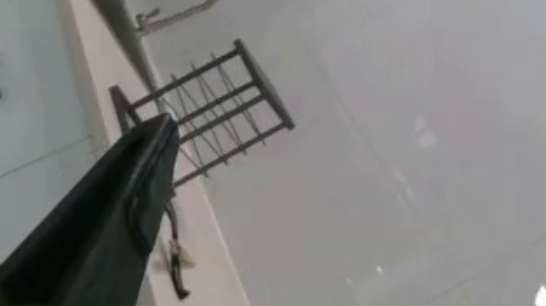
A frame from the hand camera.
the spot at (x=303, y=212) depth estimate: 4.3 ft
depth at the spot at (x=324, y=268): 4.0 ft
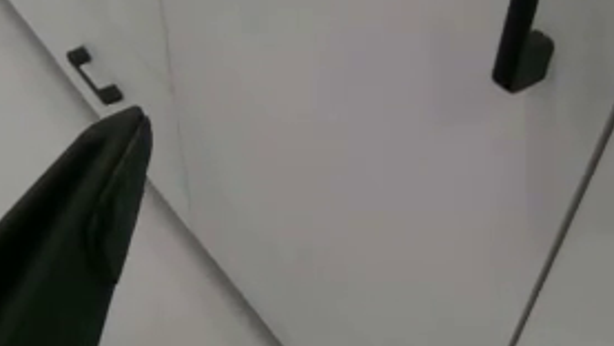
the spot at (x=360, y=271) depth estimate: 1.7 ft
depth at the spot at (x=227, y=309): 2.8 ft
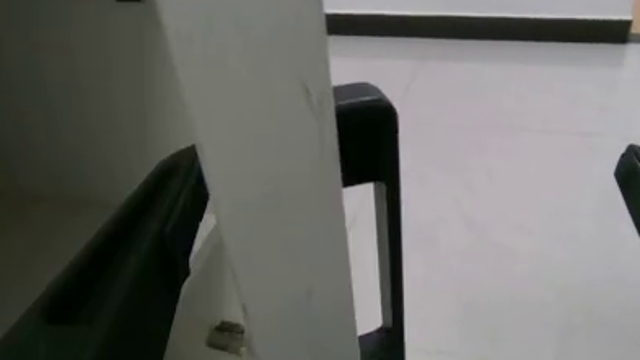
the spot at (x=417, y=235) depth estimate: 3.1 ft
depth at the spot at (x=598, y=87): 4.8 ft
